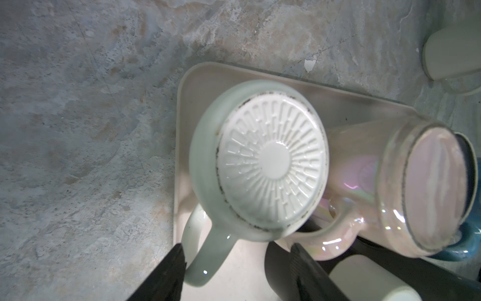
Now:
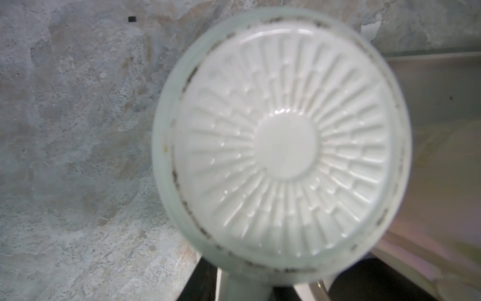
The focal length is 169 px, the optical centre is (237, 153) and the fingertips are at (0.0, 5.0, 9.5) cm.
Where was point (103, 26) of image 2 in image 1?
out of view
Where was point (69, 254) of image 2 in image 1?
[21, 213]
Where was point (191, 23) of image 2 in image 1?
[185, 16]
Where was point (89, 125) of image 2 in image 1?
[66, 79]
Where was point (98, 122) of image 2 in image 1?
[78, 78]
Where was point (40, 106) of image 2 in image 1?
[0, 44]
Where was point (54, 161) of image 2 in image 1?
[12, 108]
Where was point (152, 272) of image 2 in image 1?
[124, 230]
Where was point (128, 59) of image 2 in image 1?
[120, 27]
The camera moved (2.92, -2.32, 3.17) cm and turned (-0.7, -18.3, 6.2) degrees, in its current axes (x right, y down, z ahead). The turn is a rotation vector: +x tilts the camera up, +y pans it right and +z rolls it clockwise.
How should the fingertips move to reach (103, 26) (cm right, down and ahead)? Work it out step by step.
In image 1: out of view, so can't triangulate
Depth ≈ 14.0 cm
Right of the camera ≈ -11.1 cm
Down from the camera ≈ -9.9 cm
Offset = (right, down, depth) - fingertips = (-11.1, -9.9, 14.0) - (0.0, 5.0, 9.5) = (-11.1, -14.9, 4.5) cm
Between the fingers? no
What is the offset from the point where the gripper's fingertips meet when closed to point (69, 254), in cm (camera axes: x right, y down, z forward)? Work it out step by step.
In image 1: (21, 213)
Lens distortion: small
Without the rotation = (21, 213) rotated by (0.7, 18.3, -6.2) degrees = (130, 210)
Disparity in x = 130 - 69 = 61 px
Pixels from centre = 130 - 237 = -107 px
Depth = (focal length * move right - pixels from centre * move ahead) / disparity = (169 * 2.92 - (-107) * 3.17) / 61 = (493.48 - (-339.19)) / 61 = 832.67 / 61 = 13.7 cm
Right of the camera ≈ -13.7 cm
Down from the camera ≈ 7.8 cm
Offset = (right, down, depth) - fingertips = (-13.7, 7.8, 13.7) - (0.0, 5.0, 9.5) = (-13.7, 2.8, 4.2) cm
Between the fingers? no
